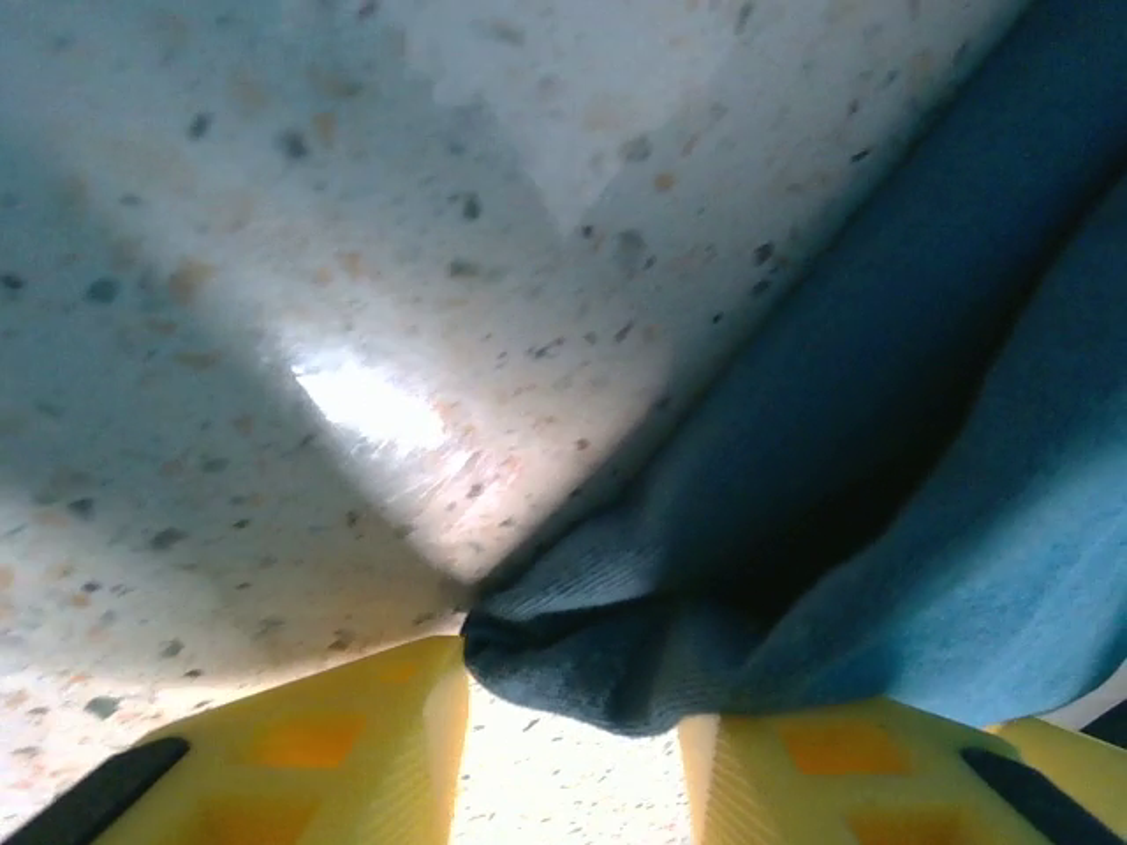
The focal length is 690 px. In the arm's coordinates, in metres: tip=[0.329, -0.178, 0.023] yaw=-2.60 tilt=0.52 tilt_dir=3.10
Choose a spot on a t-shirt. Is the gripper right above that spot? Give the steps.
T-shirt: at (599, 661)
Spot straight below the gripper: (572, 673)
Offset right in the picture ≈ 0.004 m
Offset up in the picture ≈ 0.001 m
Picture right, in the arm's axes = (cos(yaw), sin(yaw)) = (cos(-2.60), sin(-2.60)) = (-0.857, -0.516)
Picture up, in the arm's axes = (-sin(yaw), cos(yaw)) = (0.516, -0.857)
Move = offset right × picture right + offset up × picture up = 0.004 × (-0.857, -0.516) + 0.001 × (0.516, -0.857) = (-0.003, -0.003) m
Goal = tip + move = (0.329, -0.178) + (-0.003, -0.003) = (0.326, -0.181) m
Length of the move = √((-0.003)² + (-0.003)²) = 0.004 m
Lined up (within 0.02 m)? 0.004 < 0.02, so yes
